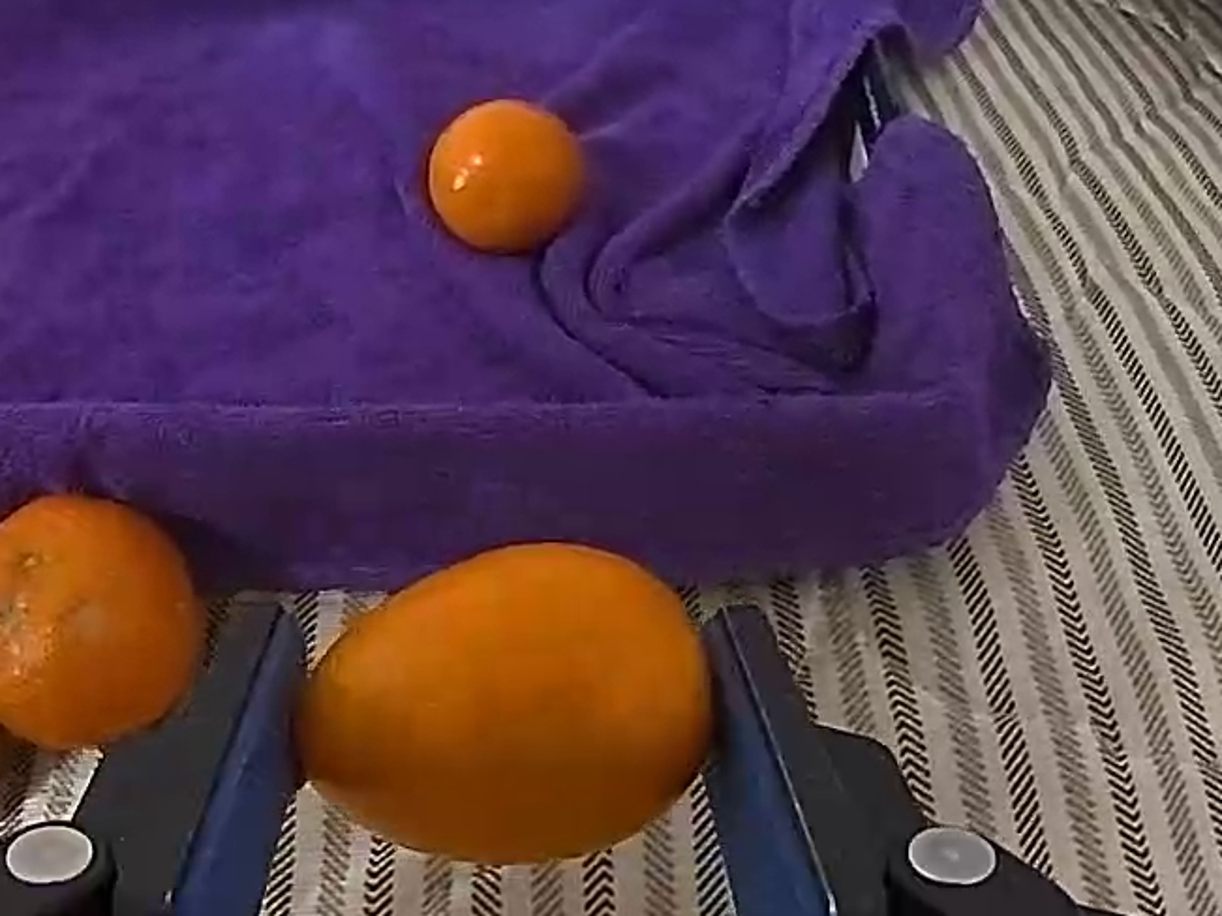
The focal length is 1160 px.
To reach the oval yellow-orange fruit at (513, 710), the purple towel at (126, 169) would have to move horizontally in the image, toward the right.
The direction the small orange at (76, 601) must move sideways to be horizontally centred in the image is right.
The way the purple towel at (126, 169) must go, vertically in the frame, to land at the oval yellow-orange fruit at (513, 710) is down.
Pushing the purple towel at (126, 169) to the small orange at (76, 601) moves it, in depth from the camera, closer
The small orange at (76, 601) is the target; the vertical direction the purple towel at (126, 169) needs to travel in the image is down.
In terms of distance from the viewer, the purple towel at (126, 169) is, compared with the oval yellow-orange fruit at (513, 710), farther.
